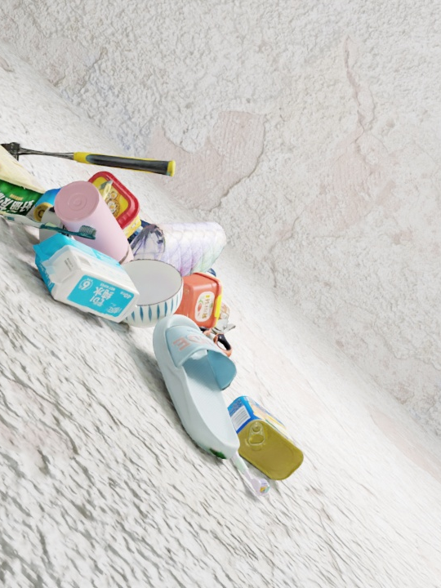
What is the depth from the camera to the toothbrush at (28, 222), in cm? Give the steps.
Edge pixels: (5, 219), (95, 234)
Actual size across the line of sight ≈ 12.3 cm
Apparent size = √((95 - 5)² + (234 - 219)²) = 91 px
Focal length ≈ 750 px
Distance from the camera = focal length · actual size / apparent size = 750 · 12.3 / 91 = 101.4 cm
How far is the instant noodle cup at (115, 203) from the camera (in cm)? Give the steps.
Edge pixels: (99, 171), (139, 228)
Actual size across the line of sight ≈ 12.9 cm
Apparent size = √((139 - 99)² + (228 - 171)²) = 70 px
Distance from the camera = focal length · actual size / apparent size = 750 · 12.9 / 70 = 138.2 cm
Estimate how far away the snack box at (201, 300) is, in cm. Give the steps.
Edge pixels: (203, 272), (203, 328)
Actual size across the line of sight ≈ 9.8 cm
Apparent size = 328 - 272 = 56 px
Distance from the camera = focal length · actual size / apparent size = 750 · 9.8 / 56 = 131.3 cm
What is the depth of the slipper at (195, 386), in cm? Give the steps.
Edge pixels: (176, 315), (230, 458)
Actual size across the line of sight ≈ 20.1 cm
Apparent size = √((230 - 176)² + (458 - 315)²) = 153 px
Distance from the camera = focal length · actual size / apparent size = 750 · 20.1 / 153 = 98.5 cm
